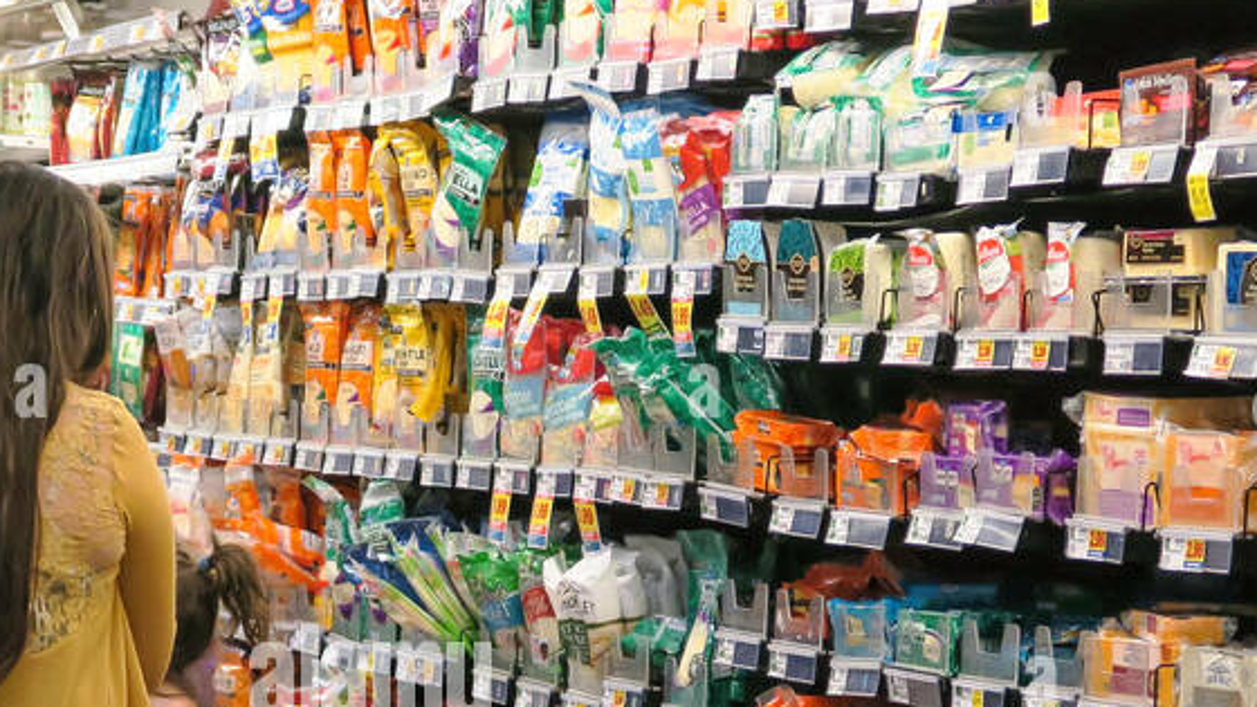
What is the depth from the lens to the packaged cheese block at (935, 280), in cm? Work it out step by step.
Edge pixels: (938, 231), (922, 330)
True size across the view ≈ 13.6 cm
Size in pixels = √((938 - 922)² + (330 - 231)²) = 100 px
Focal length ≈ 2970 px
Distance from the camera = focal length × true size / size in pixels = 2970 × 13.6 / 100 = 403.9 cm
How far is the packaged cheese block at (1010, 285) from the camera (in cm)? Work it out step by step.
Edge pixels: (1010, 224), (1001, 332)
True size across the view ≈ 14.4 cm
Size in pixels = √((1010 - 1001)² + (332 - 224)²) = 108 px
Distance from the camera = focal length × true size / size in pixels = 2970 × 14.4 / 108 = 396.0 cm
